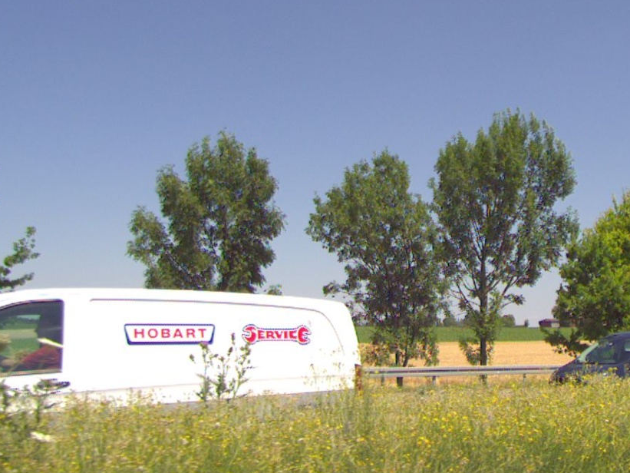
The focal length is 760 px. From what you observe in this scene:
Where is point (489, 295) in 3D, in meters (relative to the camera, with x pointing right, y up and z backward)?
(6.93, -2.19, -29.20)

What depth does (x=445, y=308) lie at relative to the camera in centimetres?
2841

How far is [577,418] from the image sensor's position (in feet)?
9.81

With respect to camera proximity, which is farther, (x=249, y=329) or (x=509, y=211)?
(x=509, y=211)

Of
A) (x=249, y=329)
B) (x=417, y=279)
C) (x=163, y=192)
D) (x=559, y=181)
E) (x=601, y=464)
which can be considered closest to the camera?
(x=601, y=464)

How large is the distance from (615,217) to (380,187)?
12033 mm

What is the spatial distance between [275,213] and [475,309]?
905cm

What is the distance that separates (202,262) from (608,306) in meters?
18.3

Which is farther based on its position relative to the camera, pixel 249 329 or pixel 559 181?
pixel 559 181

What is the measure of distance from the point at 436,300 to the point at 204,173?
9730mm

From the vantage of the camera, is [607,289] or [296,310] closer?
[296,310]

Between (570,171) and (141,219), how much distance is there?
56.6 feet

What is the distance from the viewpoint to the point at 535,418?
3124 mm

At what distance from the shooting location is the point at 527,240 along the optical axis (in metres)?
29.5

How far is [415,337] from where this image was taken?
300 inches

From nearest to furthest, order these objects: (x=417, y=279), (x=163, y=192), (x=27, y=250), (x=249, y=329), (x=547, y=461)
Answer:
1. (x=547, y=461)
2. (x=249, y=329)
3. (x=27, y=250)
4. (x=163, y=192)
5. (x=417, y=279)

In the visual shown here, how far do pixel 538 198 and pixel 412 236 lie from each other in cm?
682

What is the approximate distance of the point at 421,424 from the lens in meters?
3.40

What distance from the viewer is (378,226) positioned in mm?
27156

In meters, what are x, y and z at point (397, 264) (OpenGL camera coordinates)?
(3.03, -0.96, -27.32)

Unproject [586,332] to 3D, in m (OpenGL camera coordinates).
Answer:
(12.33, -4.09, -32.93)

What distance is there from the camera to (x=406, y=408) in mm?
3754

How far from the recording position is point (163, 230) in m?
26.1
